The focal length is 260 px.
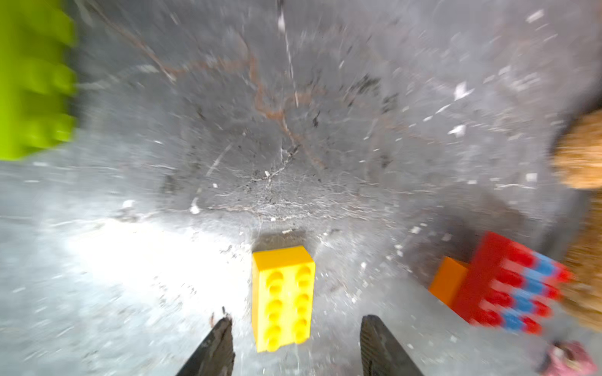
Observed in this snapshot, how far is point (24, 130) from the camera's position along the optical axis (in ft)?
0.255

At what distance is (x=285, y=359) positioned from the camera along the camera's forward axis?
179 mm

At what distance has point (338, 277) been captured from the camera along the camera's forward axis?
0.583ft

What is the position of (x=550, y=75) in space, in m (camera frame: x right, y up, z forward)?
(0.201, 0.085, 0.209)

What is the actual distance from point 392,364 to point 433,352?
0.241m

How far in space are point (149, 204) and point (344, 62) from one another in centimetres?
12.1

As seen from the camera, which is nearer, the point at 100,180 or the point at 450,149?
the point at 100,180

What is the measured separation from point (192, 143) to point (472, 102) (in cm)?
18.9

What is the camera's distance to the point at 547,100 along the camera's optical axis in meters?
0.215

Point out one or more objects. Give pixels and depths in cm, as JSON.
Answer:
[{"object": "lime brick", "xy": [1, 65], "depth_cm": 7.1}]

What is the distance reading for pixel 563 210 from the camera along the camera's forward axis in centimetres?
27.3

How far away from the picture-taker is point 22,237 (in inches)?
4.17

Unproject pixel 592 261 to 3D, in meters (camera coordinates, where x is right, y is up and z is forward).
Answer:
(0.281, -0.066, 0.247)

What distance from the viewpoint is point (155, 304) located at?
134 mm

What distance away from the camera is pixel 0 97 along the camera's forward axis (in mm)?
72

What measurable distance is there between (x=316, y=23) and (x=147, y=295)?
157 millimetres

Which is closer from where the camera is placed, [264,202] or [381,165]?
[264,202]

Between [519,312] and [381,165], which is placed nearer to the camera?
[381,165]
